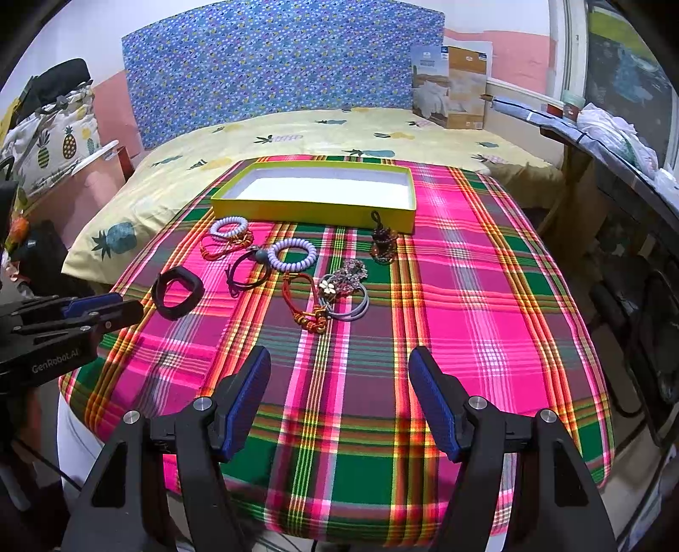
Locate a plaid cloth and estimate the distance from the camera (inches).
[467, 298], 9 inches

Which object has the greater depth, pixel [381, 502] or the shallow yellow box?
the shallow yellow box

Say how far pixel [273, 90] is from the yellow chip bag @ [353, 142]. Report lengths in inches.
no yellow chip bag in this image

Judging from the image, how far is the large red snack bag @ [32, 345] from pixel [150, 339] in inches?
no large red snack bag in view

